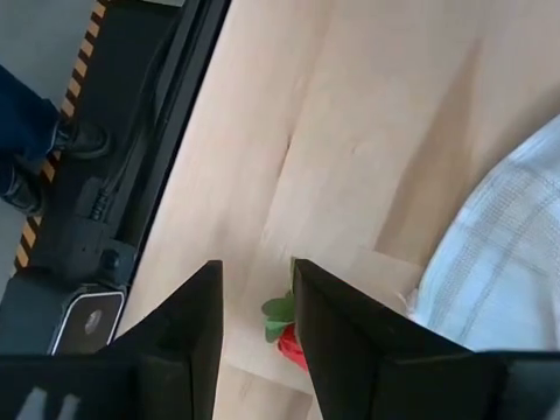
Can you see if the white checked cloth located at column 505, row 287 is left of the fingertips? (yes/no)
No
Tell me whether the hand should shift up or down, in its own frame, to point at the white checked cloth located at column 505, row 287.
Down
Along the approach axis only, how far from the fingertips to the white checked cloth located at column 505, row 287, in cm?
4.1 centimeters
